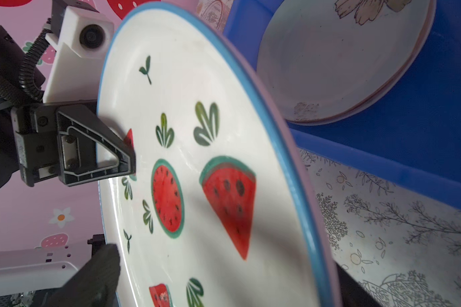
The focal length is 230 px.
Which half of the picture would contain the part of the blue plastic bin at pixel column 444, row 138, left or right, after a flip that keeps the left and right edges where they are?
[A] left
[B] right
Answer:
[B] right
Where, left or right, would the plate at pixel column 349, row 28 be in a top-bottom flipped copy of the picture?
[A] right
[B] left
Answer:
[A] right
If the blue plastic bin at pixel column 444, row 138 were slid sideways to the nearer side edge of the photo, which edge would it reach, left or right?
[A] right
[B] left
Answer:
[A] right
